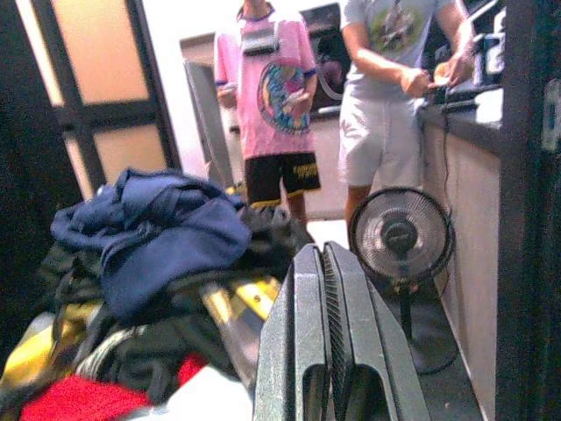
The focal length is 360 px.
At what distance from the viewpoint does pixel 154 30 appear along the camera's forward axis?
48.70 inches

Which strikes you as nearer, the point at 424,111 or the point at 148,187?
the point at 148,187

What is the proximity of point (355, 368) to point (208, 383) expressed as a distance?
318mm

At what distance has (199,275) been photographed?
374 mm

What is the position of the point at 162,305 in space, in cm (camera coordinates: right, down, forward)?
(-12.7, 10.7, 37.9)

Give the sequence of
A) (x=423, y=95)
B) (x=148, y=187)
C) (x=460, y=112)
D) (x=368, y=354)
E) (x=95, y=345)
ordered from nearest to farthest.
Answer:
(x=368, y=354), (x=95, y=345), (x=148, y=187), (x=460, y=112), (x=423, y=95)

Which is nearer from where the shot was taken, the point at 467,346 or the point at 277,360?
the point at 277,360

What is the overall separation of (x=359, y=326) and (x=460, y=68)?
1.248 metres

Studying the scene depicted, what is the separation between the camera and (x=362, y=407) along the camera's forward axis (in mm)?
70

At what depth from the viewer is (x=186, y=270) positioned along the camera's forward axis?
37.0 cm

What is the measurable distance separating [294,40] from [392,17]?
15.68 inches

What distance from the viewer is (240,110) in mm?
1532

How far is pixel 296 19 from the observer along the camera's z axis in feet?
4.831

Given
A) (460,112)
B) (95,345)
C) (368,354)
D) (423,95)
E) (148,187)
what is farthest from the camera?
(423,95)

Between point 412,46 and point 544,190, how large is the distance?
3.679 feet

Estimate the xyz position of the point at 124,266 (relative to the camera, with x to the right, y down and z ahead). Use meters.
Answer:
(-0.165, 0.063, 0.372)

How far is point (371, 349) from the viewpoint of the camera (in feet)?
0.228

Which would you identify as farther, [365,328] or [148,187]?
[148,187]

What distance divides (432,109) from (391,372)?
109.5 cm

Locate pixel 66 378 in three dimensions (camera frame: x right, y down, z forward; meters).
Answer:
(-0.214, 0.171, 0.350)

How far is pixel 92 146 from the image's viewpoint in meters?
1.018

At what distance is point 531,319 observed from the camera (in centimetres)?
43.2

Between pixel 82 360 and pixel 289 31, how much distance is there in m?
1.426
